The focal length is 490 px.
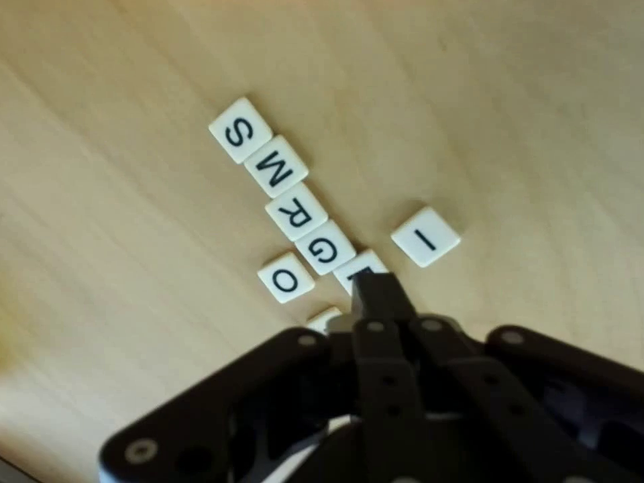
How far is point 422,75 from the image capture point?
164 mm

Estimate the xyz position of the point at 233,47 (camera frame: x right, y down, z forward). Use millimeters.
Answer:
(-31, -68, 172)

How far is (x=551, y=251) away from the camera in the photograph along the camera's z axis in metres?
0.184

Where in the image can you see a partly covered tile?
(352, 270)

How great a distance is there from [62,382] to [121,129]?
0.169 metres

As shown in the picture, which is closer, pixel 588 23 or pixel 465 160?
pixel 588 23

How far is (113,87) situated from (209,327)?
116mm

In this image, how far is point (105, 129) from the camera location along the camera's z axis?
197mm

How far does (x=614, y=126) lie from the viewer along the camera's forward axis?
16.1cm

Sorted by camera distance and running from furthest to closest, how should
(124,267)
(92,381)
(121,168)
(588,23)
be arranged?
1. (92,381)
2. (124,267)
3. (121,168)
4. (588,23)

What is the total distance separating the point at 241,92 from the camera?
178mm

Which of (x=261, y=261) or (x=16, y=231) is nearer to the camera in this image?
(x=261, y=261)

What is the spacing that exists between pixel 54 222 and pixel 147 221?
0.164ft

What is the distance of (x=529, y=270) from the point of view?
189 millimetres

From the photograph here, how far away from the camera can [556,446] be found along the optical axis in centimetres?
7.9

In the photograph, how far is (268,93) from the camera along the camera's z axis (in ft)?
0.579

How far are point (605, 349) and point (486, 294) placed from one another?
5.0 cm

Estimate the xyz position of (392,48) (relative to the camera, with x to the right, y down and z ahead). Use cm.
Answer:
(2.2, -6.3, 16.2)
